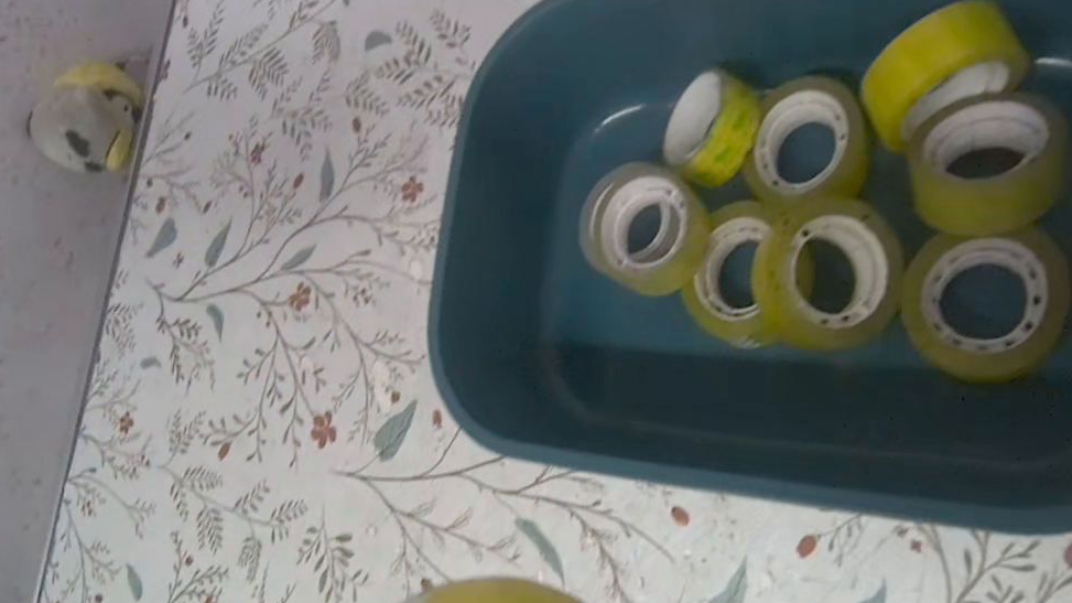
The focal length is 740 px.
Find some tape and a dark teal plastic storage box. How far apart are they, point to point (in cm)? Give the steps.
Tape: pixel (956, 57), depth ≈ 23.4 cm
Dark teal plastic storage box: pixel (574, 369), depth ≈ 32.2 cm
Offset in the image plane ≈ 15.7 cm
Depth offset = 32.2 − 23.4 = 8.8 cm
Straight-line distance = √(offset in the image plane² + depth offset²) = √(15.7² + 8.8²) = 18.0 cm
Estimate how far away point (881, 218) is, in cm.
25.6
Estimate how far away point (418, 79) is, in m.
0.41
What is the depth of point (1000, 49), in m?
0.23
